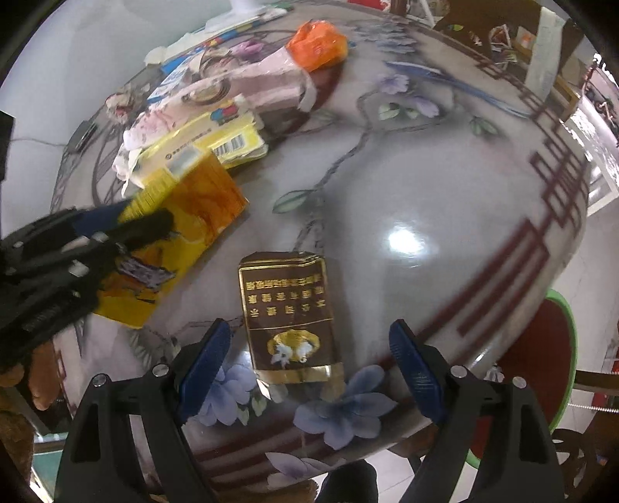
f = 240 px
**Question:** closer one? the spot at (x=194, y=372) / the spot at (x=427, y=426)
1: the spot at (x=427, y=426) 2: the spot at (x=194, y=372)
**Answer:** 2

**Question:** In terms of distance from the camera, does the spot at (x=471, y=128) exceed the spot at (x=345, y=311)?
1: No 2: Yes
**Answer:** 2

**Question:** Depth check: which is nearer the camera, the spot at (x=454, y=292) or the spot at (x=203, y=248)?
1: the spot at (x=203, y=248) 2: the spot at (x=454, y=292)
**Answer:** 2

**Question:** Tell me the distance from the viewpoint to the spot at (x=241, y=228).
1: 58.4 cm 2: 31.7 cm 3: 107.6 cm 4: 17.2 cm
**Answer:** 4

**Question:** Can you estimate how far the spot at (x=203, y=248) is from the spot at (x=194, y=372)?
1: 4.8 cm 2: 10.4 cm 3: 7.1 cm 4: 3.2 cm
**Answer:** 2

